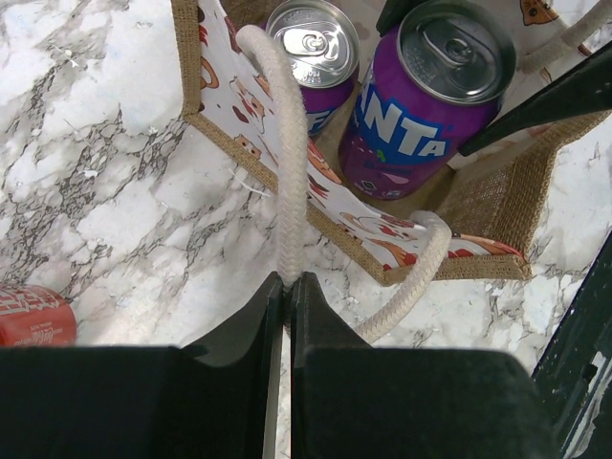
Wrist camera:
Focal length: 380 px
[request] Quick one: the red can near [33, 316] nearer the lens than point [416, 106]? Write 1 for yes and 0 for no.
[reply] 0
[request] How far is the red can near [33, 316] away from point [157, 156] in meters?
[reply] 0.140 metres
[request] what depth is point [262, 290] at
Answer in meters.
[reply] 0.122 metres
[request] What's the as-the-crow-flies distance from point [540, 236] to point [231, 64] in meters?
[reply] 0.332 metres
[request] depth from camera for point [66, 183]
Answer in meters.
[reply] 0.270 metres
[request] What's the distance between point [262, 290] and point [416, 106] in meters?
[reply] 0.105 metres
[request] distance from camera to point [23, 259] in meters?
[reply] 0.257 metres
